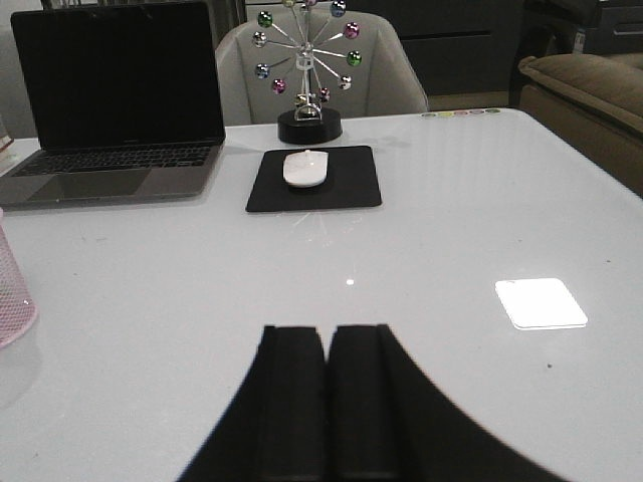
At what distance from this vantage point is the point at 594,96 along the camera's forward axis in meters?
1.277

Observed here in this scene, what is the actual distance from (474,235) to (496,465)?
0.463 metres

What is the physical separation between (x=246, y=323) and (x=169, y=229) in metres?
0.205

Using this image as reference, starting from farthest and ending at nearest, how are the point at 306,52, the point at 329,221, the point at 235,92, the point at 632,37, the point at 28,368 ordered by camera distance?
the point at 632,37 → the point at 235,92 → the point at 306,52 → the point at 329,221 → the point at 28,368

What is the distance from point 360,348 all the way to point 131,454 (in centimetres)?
26.4

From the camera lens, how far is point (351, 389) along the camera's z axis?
9.3cm

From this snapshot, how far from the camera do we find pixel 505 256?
1.551 ft

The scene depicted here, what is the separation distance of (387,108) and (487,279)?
0.598 metres

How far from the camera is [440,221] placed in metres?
0.541

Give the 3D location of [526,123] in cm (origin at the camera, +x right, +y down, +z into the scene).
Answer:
(33.8, -17.3, 80.6)

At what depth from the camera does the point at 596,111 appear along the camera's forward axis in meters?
1.255

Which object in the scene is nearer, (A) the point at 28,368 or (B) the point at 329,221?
(A) the point at 28,368

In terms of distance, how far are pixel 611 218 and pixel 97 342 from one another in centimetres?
51.0

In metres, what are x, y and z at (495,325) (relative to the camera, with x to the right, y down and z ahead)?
(0.139, 0.075, 0.390)

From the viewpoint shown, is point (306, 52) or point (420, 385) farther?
point (306, 52)

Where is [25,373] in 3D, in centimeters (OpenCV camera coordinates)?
(-22.2, 10.9, 37.8)

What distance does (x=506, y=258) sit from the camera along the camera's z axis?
469mm

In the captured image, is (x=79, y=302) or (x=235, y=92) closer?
(x=79, y=302)

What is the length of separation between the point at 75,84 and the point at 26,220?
27.8 cm

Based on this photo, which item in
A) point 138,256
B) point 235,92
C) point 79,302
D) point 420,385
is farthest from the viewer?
point 235,92

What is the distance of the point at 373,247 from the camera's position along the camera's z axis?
1.647 feet

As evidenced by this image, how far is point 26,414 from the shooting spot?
1.124 feet

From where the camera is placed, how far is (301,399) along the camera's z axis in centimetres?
8.8
